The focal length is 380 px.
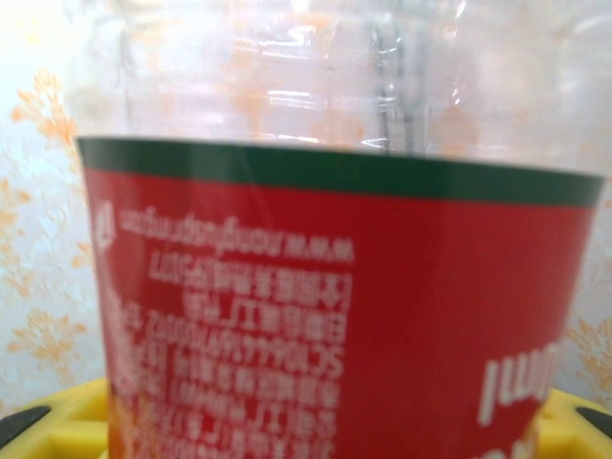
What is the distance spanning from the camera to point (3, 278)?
299 mm

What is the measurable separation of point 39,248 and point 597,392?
0.421m

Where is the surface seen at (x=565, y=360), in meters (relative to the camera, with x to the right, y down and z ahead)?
(0.178, 0.094, 0.258)

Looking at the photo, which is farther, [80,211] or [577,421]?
[80,211]

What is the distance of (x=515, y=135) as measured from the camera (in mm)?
267

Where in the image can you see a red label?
[335,325]

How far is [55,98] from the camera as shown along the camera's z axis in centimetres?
27.4

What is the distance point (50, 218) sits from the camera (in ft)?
0.975

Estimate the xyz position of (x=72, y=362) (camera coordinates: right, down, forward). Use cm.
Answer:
(-21.6, 12.4, 33.7)

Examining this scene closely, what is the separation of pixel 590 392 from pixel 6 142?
445 millimetres

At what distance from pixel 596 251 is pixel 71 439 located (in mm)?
260

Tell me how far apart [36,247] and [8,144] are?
8.2 cm

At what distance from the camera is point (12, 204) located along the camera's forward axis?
0.286 m

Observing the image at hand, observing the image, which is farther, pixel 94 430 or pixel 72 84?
pixel 72 84

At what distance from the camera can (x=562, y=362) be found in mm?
261

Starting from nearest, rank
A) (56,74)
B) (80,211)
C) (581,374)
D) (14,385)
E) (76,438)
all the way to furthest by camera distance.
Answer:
1. (76,438)
2. (581,374)
3. (56,74)
4. (80,211)
5. (14,385)

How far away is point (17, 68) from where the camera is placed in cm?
26.1

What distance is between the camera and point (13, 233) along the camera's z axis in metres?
0.292
